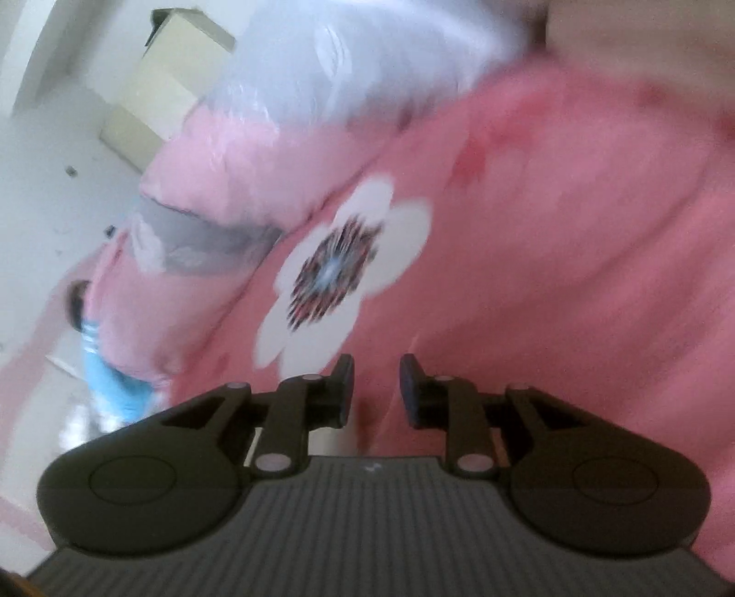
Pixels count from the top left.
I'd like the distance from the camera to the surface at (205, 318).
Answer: 509 millimeters.
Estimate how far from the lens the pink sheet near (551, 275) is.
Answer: 143 millimeters.
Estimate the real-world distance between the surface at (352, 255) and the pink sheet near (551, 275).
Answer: 205 millimeters.
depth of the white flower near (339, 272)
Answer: 319 millimeters.
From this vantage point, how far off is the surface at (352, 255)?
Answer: 320 millimeters.
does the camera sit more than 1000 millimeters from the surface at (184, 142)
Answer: No.
